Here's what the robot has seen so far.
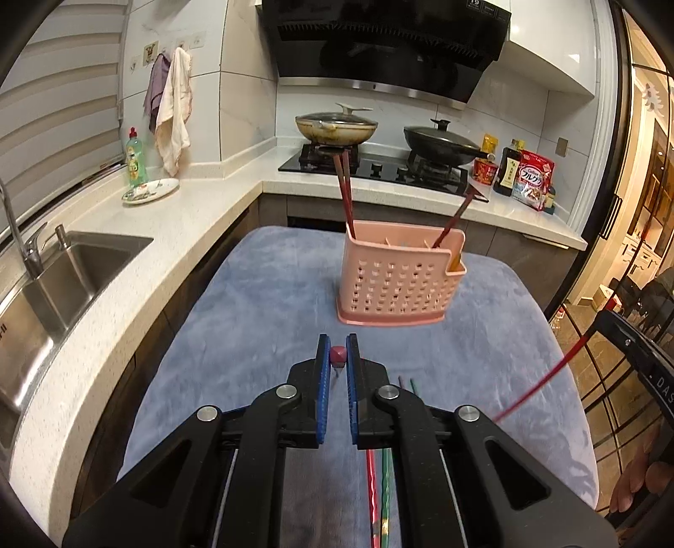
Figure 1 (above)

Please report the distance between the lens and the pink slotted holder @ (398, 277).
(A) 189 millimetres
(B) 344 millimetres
B
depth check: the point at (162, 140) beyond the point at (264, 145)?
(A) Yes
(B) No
B
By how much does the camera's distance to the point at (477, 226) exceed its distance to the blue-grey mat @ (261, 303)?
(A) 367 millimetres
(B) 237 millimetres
A
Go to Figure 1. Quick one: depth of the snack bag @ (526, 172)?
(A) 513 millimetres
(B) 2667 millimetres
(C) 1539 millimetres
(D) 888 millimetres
D
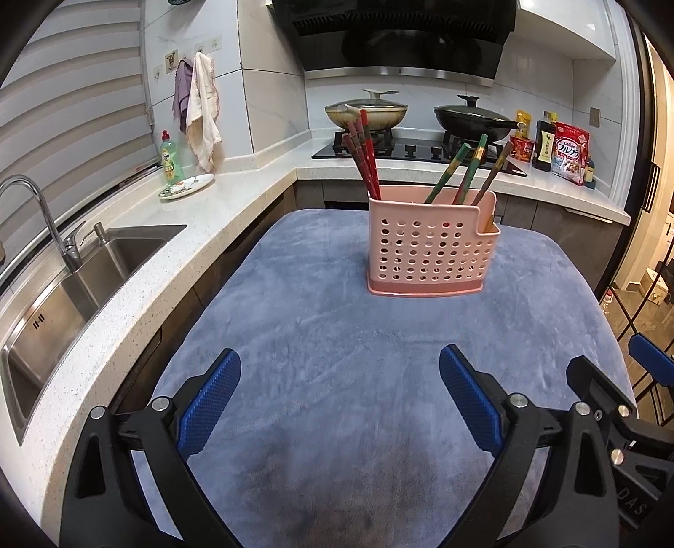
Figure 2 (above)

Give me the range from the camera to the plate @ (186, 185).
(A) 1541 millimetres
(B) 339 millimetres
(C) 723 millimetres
C
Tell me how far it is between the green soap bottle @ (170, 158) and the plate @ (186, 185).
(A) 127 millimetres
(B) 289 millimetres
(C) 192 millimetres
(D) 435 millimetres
C
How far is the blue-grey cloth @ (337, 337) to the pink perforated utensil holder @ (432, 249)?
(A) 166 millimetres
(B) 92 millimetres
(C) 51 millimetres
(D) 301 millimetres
A
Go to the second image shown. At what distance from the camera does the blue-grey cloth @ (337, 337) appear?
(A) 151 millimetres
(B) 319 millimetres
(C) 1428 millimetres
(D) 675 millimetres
B
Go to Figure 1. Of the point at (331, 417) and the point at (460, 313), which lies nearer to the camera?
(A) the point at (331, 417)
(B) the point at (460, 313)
A
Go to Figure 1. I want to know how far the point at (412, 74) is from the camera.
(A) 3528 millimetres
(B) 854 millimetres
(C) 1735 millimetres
B
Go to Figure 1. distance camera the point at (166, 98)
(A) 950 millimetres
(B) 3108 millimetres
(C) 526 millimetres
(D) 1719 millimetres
C
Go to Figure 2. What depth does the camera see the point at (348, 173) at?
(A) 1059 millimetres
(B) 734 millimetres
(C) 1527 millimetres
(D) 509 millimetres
B
